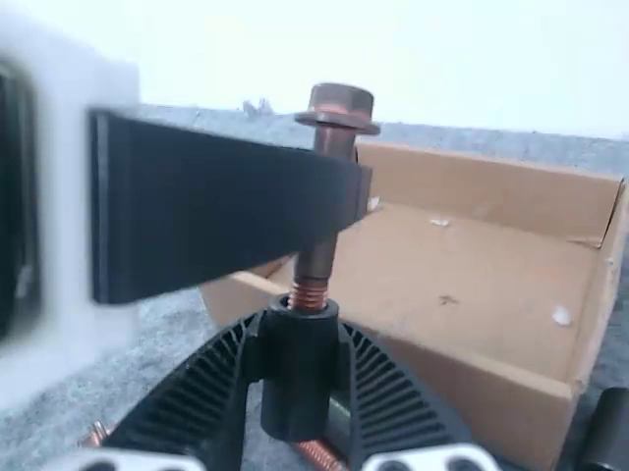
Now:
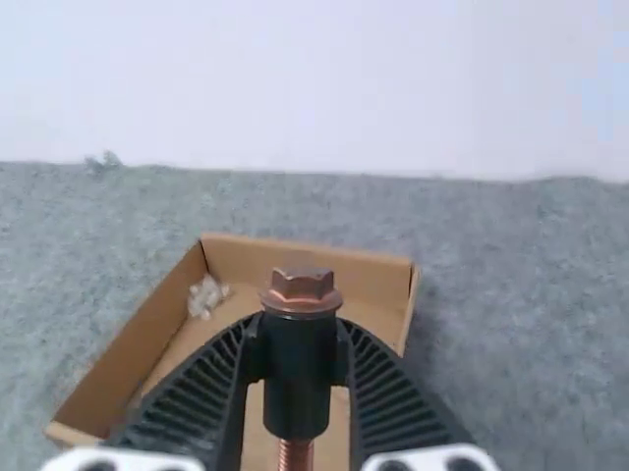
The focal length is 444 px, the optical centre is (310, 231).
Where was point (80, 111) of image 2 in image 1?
[248, 51]
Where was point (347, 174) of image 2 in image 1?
[515, 130]
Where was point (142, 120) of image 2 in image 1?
[305, 61]
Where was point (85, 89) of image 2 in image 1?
[258, 27]
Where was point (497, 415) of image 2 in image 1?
out of view
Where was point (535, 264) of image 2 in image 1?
out of view
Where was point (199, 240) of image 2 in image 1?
[353, 151]
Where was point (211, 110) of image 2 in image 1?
[376, 50]
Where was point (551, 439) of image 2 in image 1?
out of view
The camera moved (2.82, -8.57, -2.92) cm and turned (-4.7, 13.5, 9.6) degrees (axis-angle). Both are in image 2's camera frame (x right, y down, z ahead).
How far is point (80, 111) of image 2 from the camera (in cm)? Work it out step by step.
In image 1: (248, 51)
Lens distortion: small
With the camera's turn undone = (248, 51) rotated by (4.7, -13.5, -9.6) degrees = (94, 16)
Shift in y = 16 − 111 = -95 px
Pixels from centre = 16 − 231 = -215 px
Depth = (focal length × move down − pixels from centre × move ahead) ÷ shift = (444 × (-8.57) − (-215) × (-2.92)) ÷ (-95) = (-3805.08 − 627.8) ÷ (-95) = -4432.88 ÷ (-95) = 46.7 cm
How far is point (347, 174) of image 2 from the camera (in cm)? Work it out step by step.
In image 1: (515, 130)
Lens distortion: small
With the camera's turn undone = (515, 130) rotated by (4.7, -13.5, -9.6) degrees = (381, 77)
Shift in y = 77 − 174 = -97 px
Pixels from centre = 77 − 231 = -154 px
Depth = (focal length × move down − pixels from centre × move ahead) ÷ shift = (444 × (-8.57) − (-154) × (-2.92)) ÷ (-97) = (-3805.08 − 449.68) ÷ (-97) = -4254.76 ÷ (-97) = 43.9 cm
